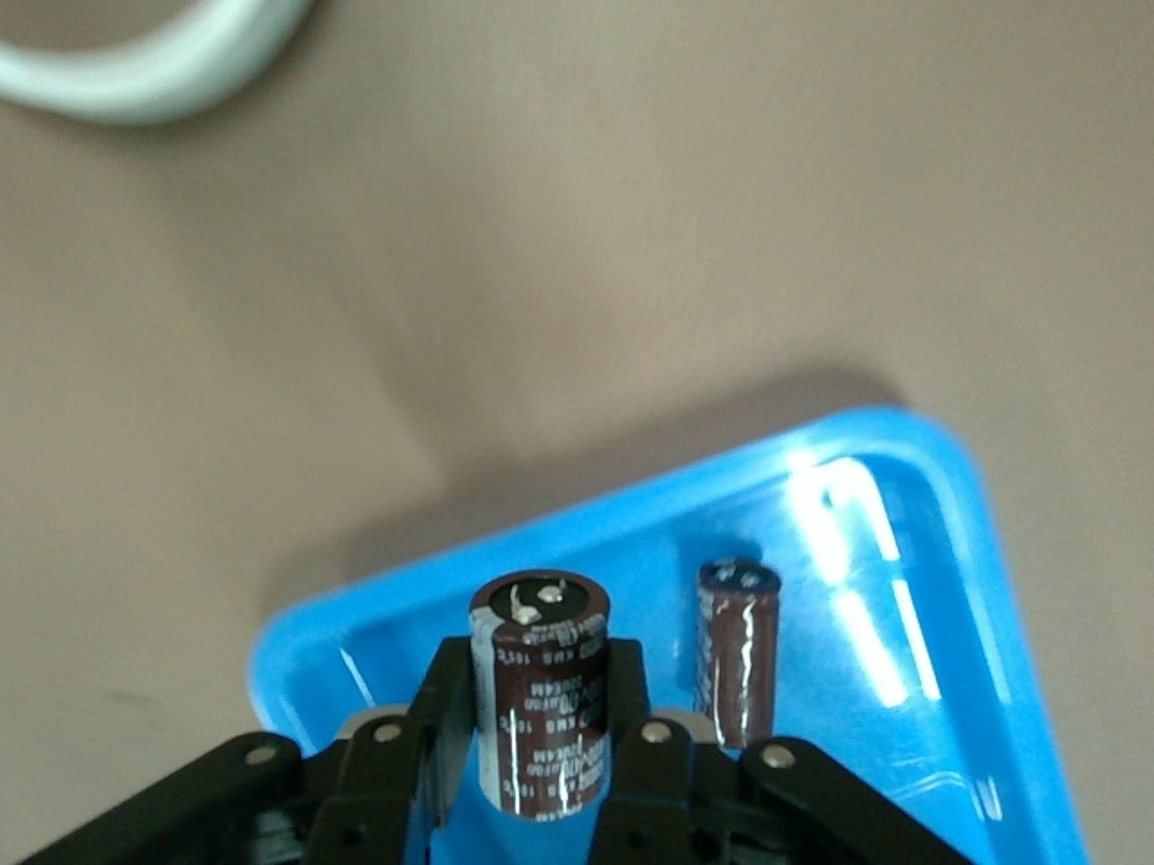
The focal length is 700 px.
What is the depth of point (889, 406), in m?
0.243
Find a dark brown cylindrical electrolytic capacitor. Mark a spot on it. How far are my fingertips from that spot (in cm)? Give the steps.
Where the fingertips would meet: at (538, 704), depth ≈ 16.4 cm
Dark brown cylindrical electrolytic capacitor: at (538, 622), depth ≈ 14.4 cm
Ahead = object depth - fingertip depth = 14.4 - 16.4 = -2.0 cm
Right of the fingertips ≈ 0.1 cm
Down from the fingertips ≈ -2.5 cm
Total distance = √(ahead² + right² + down²) = √((-2.0)² + 0.1² + (-2.5)²) = 3.2 cm
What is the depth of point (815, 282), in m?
0.234
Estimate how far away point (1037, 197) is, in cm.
22.2
